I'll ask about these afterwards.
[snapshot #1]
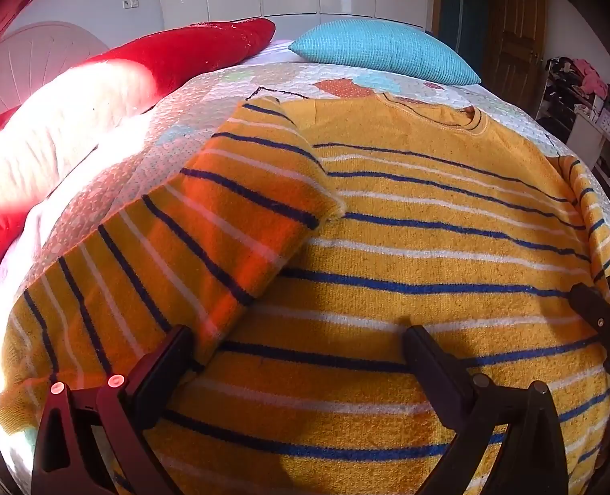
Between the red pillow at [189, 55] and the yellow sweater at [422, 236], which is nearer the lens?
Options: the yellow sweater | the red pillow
the yellow sweater
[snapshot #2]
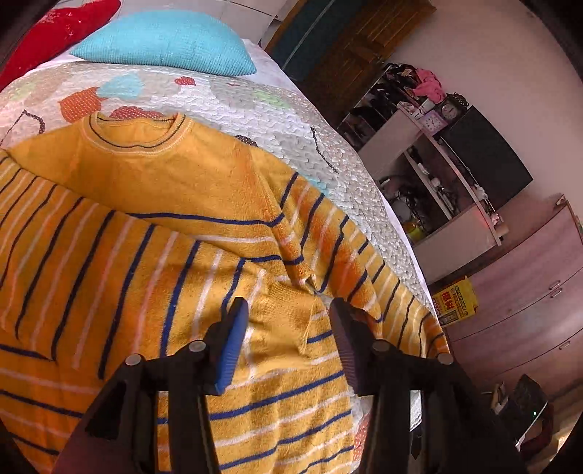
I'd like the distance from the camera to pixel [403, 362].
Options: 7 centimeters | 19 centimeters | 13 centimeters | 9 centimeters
7 centimeters
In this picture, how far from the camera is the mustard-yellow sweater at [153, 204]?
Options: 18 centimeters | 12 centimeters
18 centimeters
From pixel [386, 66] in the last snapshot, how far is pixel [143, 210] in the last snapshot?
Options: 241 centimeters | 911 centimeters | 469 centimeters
241 centimeters
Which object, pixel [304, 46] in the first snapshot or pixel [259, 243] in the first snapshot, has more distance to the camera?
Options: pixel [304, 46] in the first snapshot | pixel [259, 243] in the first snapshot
pixel [304, 46] in the first snapshot
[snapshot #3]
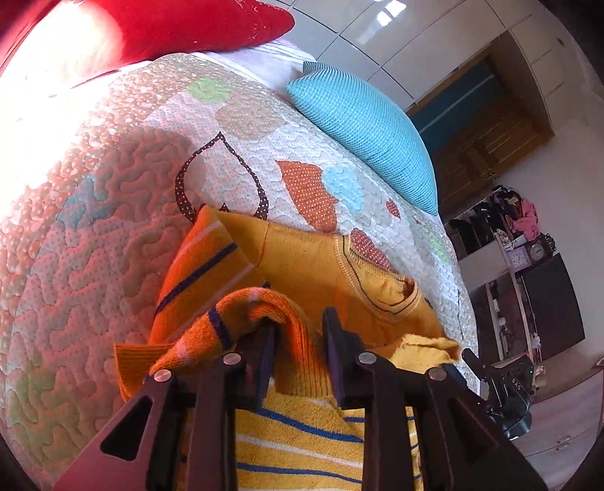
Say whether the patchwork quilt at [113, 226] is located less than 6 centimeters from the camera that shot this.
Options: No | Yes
No
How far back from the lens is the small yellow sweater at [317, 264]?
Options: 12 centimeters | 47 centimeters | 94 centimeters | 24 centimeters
24 centimeters
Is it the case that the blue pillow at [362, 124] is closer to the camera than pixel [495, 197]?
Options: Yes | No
Yes
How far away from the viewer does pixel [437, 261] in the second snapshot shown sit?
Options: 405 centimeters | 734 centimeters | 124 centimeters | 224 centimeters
124 centimeters
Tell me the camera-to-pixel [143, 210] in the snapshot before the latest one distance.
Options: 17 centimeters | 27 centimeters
17 centimeters
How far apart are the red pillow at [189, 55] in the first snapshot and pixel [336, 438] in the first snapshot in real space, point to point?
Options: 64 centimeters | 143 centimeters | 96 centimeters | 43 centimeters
64 centimeters
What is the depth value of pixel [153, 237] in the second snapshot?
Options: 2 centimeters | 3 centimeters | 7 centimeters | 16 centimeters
16 centimeters
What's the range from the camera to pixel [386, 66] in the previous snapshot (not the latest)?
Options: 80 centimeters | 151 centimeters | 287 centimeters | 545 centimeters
151 centimeters
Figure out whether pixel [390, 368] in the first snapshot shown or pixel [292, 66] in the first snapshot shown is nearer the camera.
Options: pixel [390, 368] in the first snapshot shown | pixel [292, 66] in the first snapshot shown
pixel [390, 368] in the first snapshot shown
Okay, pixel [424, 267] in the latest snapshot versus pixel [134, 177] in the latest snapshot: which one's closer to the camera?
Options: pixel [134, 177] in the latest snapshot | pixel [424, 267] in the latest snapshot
pixel [134, 177] in the latest snapshot
